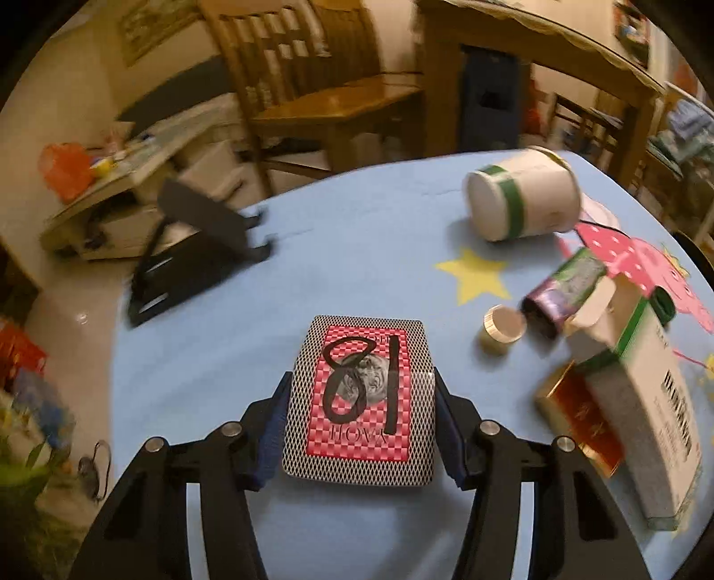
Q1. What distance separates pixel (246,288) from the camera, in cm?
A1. 17.7 centimeters

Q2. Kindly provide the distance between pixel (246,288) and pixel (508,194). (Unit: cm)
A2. 18.3 centimeters

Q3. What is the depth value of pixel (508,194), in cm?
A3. 14.1 centimeters

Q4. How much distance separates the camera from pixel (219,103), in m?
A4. 1.182 meters

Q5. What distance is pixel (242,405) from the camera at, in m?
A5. 0.130 meters

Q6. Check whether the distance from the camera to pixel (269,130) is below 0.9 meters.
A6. Yes

